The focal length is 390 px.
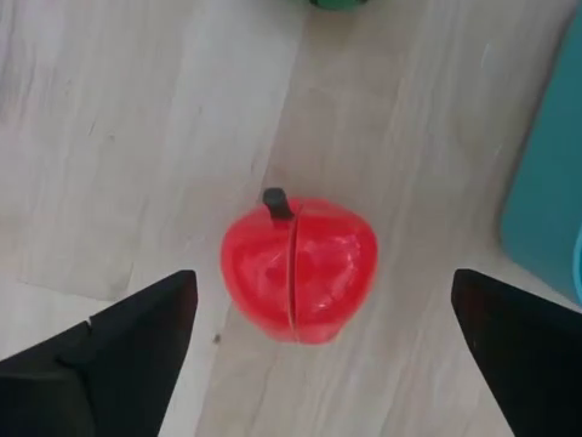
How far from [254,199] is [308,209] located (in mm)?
32

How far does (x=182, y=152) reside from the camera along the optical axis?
0.164 metres

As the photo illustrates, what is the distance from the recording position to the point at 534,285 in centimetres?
19.0

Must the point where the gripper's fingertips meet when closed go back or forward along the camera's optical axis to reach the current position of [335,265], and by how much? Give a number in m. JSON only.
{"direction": "forward", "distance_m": 0.025}

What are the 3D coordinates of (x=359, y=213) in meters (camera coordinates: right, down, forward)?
(0.031, -0.002, 0.176)

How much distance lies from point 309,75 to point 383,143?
0.142ft

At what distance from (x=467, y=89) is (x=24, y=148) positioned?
0.617ft

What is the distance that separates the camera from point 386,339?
18.5 cm

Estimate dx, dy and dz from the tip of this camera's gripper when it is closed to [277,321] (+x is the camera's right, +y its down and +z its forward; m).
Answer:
(-0.016, 0.016, 0.030)

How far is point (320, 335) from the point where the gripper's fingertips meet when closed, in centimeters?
4.0

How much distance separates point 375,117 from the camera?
0.560 ft

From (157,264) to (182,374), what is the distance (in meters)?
0.052

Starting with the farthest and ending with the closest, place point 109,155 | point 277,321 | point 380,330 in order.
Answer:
1. point 380,330
2. point 109,155
3. point 277,321

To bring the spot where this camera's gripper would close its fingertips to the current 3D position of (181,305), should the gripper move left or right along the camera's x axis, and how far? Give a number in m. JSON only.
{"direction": "left", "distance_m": 0.037}

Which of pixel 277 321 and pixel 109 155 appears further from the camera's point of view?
pixel 109 155

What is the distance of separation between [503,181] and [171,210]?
151mm

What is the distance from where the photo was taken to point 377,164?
0.174 metres

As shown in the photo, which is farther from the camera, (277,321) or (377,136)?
(377,136)

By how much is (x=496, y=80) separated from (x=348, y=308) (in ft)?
0.401

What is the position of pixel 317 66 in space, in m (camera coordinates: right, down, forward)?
(0.011, -0.064, 0.165)

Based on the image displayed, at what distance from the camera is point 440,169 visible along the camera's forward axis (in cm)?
17.7

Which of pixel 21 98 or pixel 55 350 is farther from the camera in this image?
pixel 21 98

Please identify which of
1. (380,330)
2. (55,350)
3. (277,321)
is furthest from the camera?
(380,330)

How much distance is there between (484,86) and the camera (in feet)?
0.570

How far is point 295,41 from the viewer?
0.163 meters

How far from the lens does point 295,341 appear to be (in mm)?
147

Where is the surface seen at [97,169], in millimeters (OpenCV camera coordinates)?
(-79, -20, 161)
